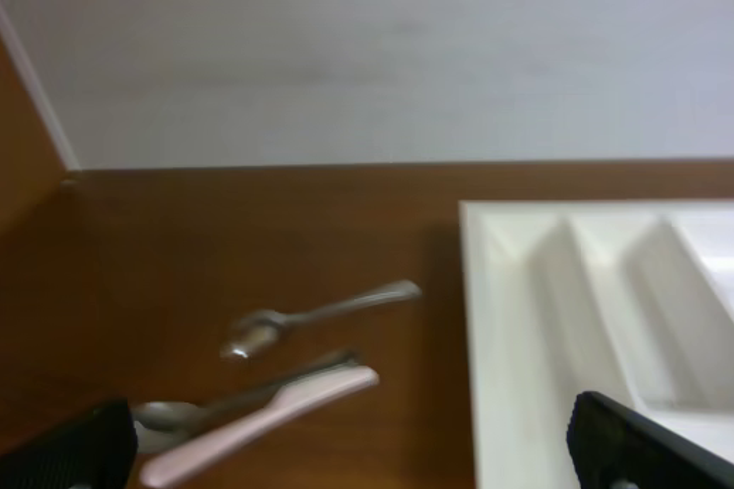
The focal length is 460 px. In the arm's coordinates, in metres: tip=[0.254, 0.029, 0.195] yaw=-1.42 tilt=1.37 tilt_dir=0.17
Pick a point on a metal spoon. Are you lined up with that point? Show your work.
Metal spoon: at (261, 326)
Where the gripper would land if it went straight down: below the picture
Offset right in the picture ≈ -0.101 m
Offset up in the picture ≈ 0.226 m
Picture right, in the arm's axes = (cos(yaw), sin(yaw)) = (cos(-1.42), sin(-1.42)) = (0.150, -0.989)
Picture up, in the arm's axes = (-sin(yaw), cos(yaw)) = (0.989, 0.150)
Move = offset right * picture right + offset up * picture up = -0.101 * (0.150, -0.989) + 0.226 * (0.989, 0.150) = (0.208, 0.134) m
New position = tip + move = (0.254, 0.029) + (0.208, 0.134) = (0.462, 0.163) m
Length of the move = sqrt(0.208^2 + 0.134^2) = 0.247 m
Lined up (within 0.02 m)? 0.247 >= 0.02, so no
